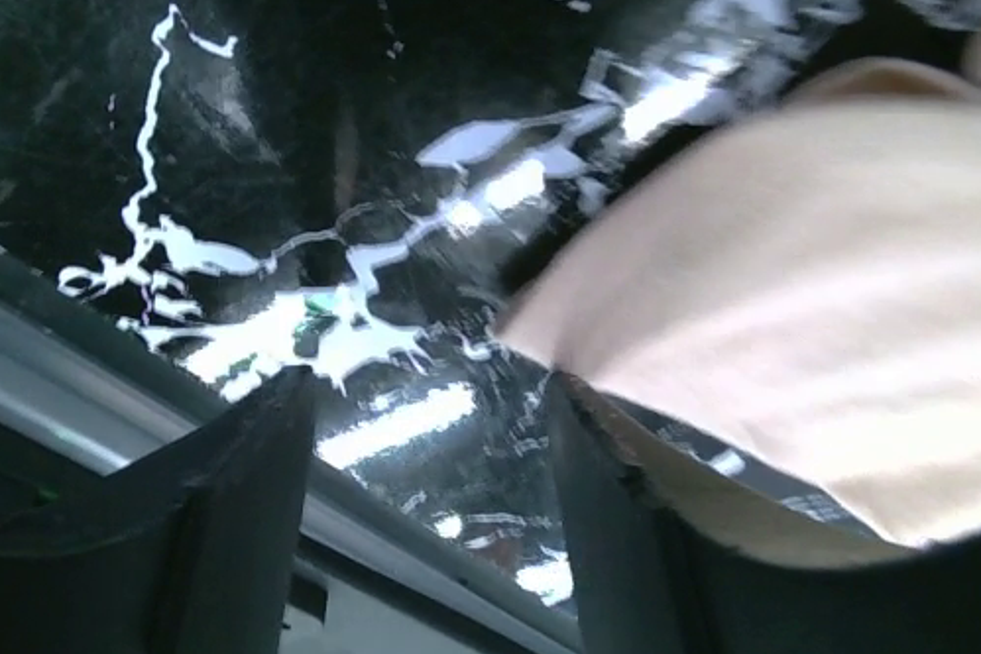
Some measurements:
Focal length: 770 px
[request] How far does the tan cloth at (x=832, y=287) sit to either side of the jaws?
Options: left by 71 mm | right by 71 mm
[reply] right by 71 mm
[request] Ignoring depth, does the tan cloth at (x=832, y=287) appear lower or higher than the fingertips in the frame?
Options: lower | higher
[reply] higher
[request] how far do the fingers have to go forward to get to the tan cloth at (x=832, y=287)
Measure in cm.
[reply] 0.7 cm
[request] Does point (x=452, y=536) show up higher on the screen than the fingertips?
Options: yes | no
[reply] no
